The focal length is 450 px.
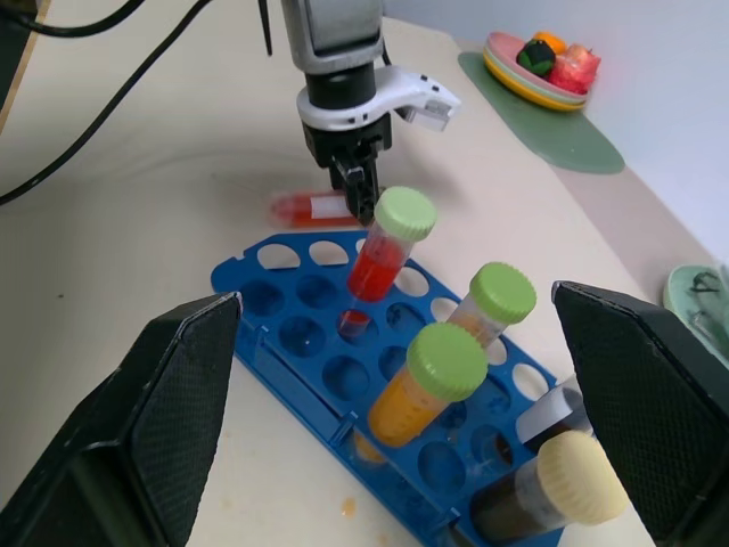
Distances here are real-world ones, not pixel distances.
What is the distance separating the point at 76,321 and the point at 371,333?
0.585ft

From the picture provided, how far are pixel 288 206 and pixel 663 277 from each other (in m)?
0.451

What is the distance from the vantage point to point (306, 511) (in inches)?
9.53

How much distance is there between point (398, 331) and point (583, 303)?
212mm

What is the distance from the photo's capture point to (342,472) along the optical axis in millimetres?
261

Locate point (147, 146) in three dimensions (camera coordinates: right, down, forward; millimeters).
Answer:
(-178, -106, 375)

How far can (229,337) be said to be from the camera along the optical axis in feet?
0.297

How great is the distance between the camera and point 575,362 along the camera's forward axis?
0.093 meters

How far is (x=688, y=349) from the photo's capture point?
66 millimetres

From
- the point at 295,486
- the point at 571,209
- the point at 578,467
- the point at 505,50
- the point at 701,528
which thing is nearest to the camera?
the point at 701,528

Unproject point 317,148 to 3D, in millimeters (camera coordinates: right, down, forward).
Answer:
(-31, -91, 328)

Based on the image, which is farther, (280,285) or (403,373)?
(280,285)

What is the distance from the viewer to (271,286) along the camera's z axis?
0.280 m

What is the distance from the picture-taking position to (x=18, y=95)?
1.201ft

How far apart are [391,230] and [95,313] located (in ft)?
0.617

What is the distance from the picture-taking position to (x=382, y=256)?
0.866 ft

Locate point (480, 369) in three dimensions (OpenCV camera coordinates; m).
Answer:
(0.053, 0.042, 0.195)

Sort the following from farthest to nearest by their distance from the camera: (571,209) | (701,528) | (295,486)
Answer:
1. (571,209)
2. (295,486)
3. (701,528)

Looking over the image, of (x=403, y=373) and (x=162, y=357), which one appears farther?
(x=403, y=373)

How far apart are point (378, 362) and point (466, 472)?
76 mm

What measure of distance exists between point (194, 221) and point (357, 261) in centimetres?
14.2

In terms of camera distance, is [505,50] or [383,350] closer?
[383,350]

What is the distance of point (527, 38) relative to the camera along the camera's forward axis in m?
0.817
